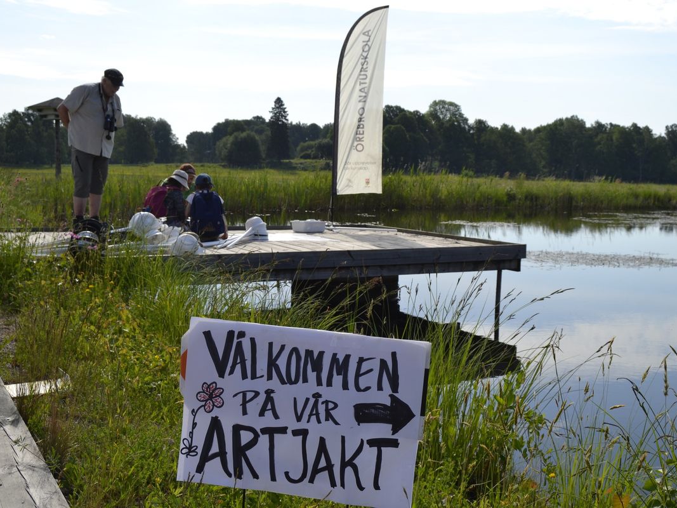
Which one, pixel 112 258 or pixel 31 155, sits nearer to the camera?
pixel 112 258

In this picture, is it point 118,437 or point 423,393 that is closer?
point 423,393

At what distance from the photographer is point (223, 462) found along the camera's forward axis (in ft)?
7.18

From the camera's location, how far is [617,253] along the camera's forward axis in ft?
47.2

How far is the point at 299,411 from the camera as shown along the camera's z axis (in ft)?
7.18

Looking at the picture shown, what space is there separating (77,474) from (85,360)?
138 cm

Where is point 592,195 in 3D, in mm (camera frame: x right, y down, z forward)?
(9917, -2269, 27427)

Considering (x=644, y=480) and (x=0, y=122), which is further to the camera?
(x=0, y=122)

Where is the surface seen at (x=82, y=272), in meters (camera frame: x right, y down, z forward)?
(-2.09, 0.15, 5.85)

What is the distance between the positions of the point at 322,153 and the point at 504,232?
205 feet

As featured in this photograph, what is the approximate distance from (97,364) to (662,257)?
42.7ft

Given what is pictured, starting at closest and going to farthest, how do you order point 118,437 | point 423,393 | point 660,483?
point 423,393
point 660,483
point 118,437

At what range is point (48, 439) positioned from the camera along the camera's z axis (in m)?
2.85

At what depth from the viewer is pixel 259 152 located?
3144 inches

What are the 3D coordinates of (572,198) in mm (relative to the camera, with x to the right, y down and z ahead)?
(8911, -2114, 26732)

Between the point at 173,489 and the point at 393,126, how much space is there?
67183 millimetres

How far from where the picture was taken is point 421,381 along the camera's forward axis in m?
2.11

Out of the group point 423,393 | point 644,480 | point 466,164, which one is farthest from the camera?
point 466,164

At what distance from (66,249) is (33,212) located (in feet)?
16.7

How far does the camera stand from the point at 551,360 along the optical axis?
263 inches

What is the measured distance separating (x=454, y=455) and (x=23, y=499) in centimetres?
190

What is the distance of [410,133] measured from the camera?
2831 inches

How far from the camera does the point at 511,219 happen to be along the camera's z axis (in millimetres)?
21085
